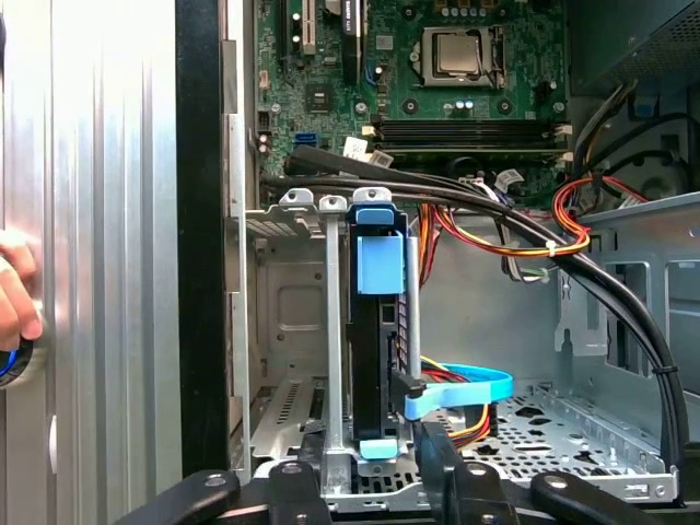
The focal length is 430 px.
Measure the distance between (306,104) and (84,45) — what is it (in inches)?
7.58

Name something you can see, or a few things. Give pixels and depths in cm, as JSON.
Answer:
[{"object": "disk", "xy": [372, 328], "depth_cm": 19.9}]

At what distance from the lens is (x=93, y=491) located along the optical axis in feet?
1.138

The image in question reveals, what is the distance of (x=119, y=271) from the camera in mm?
349

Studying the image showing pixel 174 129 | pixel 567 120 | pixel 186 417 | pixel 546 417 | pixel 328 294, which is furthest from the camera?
pixel 174 129

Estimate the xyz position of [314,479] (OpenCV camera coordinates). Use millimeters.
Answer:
(-9, 50, 102)

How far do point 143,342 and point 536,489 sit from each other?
12.79 inches

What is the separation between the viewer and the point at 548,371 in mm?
356

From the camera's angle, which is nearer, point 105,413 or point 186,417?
point 186,417

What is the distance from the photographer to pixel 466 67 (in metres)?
0.332

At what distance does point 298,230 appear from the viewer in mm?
289

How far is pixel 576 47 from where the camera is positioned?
0.338 metres

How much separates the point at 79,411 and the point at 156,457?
0.240 ft

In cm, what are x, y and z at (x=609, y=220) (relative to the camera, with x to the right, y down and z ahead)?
(17.6, -3.2, 29.1)

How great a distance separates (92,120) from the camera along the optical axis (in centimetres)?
34.9

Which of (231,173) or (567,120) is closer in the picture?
(231,173)

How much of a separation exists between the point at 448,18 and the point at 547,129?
4.61 inches

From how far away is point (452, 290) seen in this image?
356 mm
